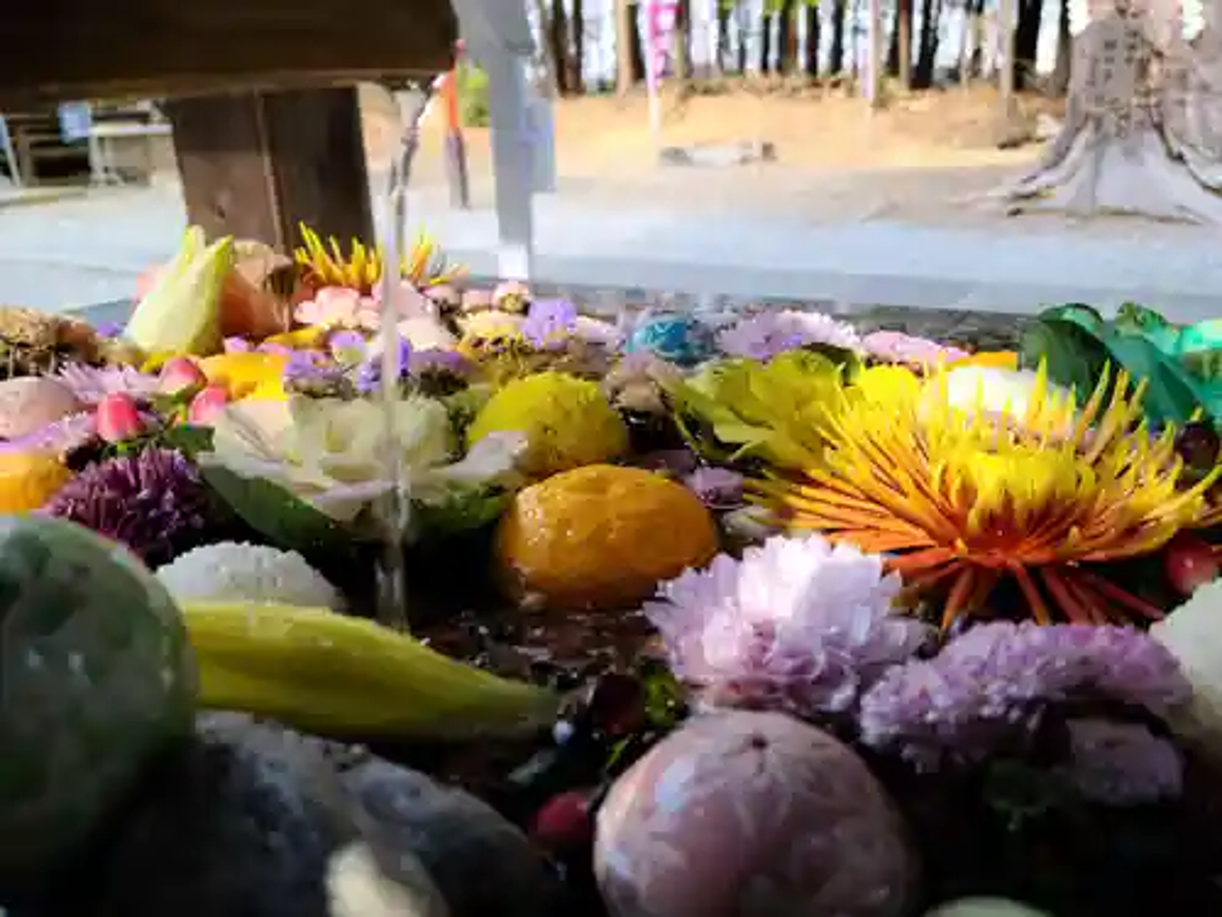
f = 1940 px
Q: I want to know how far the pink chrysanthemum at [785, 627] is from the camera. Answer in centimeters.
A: 55.5 cm
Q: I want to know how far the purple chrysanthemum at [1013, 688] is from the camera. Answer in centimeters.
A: 52.9 cm
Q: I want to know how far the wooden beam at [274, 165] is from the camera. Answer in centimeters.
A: 127.4 cm
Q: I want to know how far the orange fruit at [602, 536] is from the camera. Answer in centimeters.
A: 66.5 cm
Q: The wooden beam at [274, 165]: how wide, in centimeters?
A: 13.0 cm
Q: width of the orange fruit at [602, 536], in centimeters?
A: 4.9 cm
